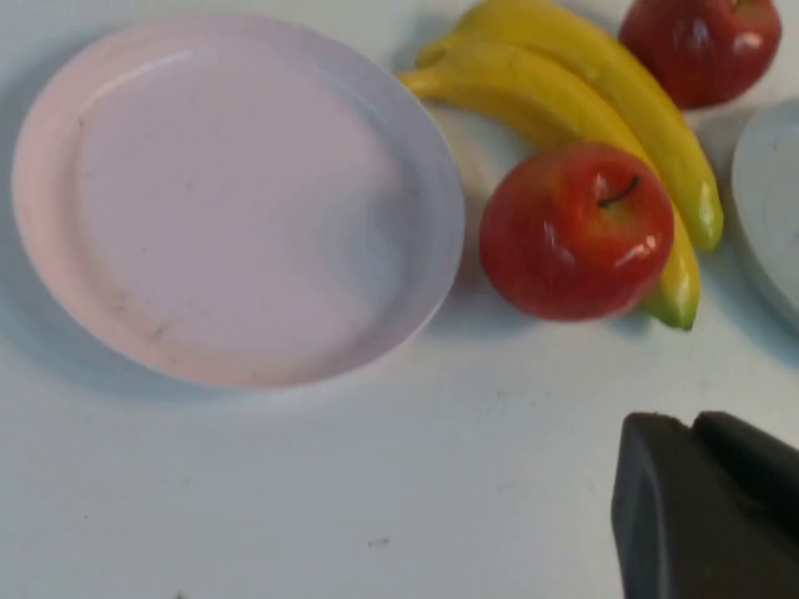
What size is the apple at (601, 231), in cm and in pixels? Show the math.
Real span ≈ 7.7 cm
Opposite edges: (481, 231), (672, 231)
Apparent span = 672 - 481 = 191 px
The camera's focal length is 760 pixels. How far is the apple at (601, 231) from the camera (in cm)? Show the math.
Depth = focal length × real span / apparent span = 760 × 7.7 / 191 = 30.6 cm
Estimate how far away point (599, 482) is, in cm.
33.1
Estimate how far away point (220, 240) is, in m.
0.32
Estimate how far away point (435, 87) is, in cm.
37.1
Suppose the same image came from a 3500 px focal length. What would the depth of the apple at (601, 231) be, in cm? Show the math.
Depth = focal length × real span / apparent span = 3500 × 7.7 / 191 = 141.1 cm
